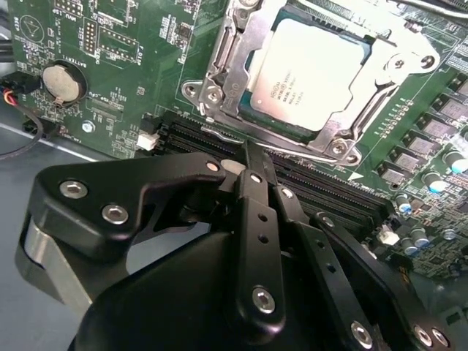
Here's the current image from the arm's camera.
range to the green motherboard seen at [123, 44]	14 cm
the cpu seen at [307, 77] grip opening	4 cm
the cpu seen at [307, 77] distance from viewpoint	13 cm
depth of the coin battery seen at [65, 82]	15 cm
